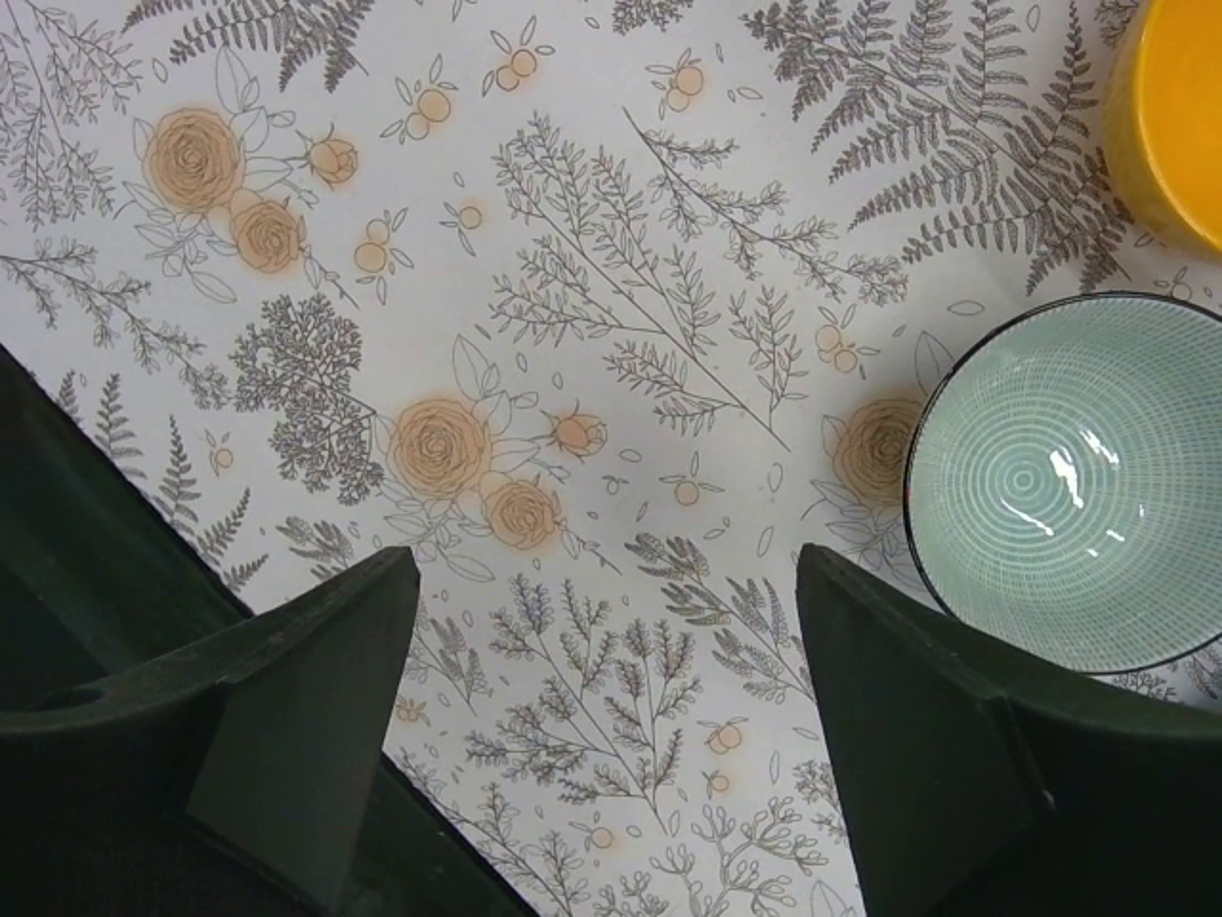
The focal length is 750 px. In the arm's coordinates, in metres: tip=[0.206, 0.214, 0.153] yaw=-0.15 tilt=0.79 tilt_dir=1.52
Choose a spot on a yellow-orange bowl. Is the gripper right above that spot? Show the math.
Yellow-orange bowl: pixel (1165, 94)
Where the gripper would land: (647, 486)
Offset right in the image ≈ 0.167 m
Offset up in the image ≈ 0.130 m
Image right, in the arm's axes = (cos(yaw), sin(yaw)) = (cos(-0.15), sin(-0.15)) = (0.989, -0.149)
Image up, in the arm's axes = (-sin(yaw), cos(yaw)) = (0.149, 0.989)
Move = offset right × image right + offset up × image up = 0.167 × (0.989, -0.149) + 0.130 × (0.149, 0.989) = (0.185, 0.104) m
New position = tip + move = (0.206, 0.214) + (0.185, 0.104) = (0.391, 0.318) m
Distance to move = √(0.185² + 0.104²) = 0.212 m
Lined up (within 0.02 m)? 0.212 ≥ 0.02, so no
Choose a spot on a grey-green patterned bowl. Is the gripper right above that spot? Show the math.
Grey-green patterned bowl: pixel (1062, 486)
Where the gripper would land: (647, 486)
Offset right in the image ≈ 0.145 m
Offset up in the image ≈ 0.004 m
Image right, in the arm's axes = (cos(yaw), sin(yaw)) = (cos(-0.15), sin(-0.15)) = (0.989, -0.149)
Image up, in the arm's axes = (-sin(yaw), cos(yaw)) = (0.149, 0.989)
Move = offset right × image right + offset up × image up = 0.145 × (0.989, -0.149) + 0.004 × (0.149, 0.989) = (0.144, -0.018) m
New position = tip + move = (0.206, 0.214) + (0.144, -0.018) = (0.350, 0.196) m
Distance to move = √(0.144² + (-0.018)²) = 0.145 m
Lined up (within 0.02 m)? 0.145 ≥ 0.02, so no
